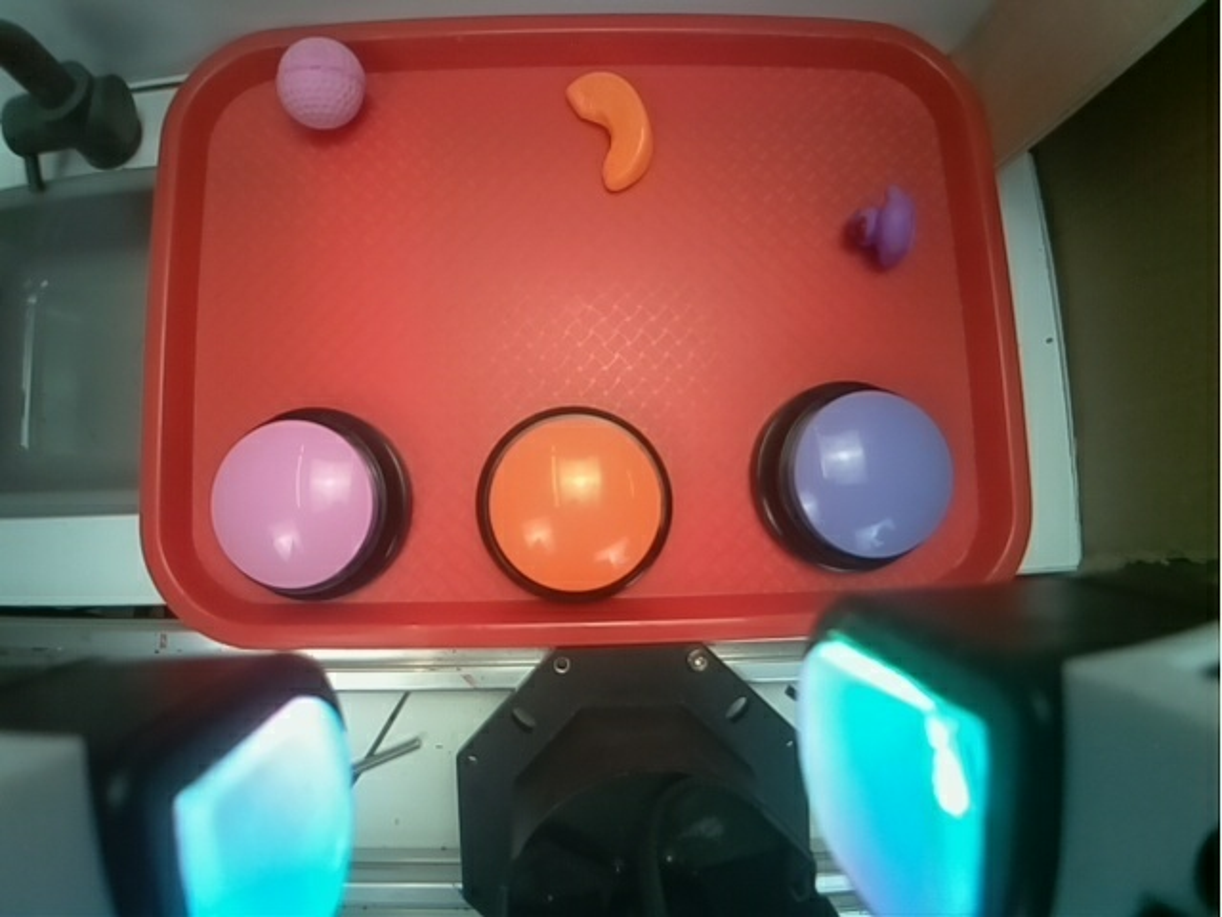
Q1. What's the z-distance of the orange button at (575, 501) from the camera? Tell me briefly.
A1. Depth: 25.9 cm.

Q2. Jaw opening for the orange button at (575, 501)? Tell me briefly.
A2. The orange button at (575, 501): about 7.9 cm.

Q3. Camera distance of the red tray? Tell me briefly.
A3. Approximately 30.4 cm.

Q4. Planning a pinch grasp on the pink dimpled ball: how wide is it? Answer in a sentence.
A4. I'd estimate 4.3 cm.

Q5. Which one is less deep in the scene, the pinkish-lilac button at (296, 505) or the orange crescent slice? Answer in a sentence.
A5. Pretty sure it's the pinkish-lilac button.

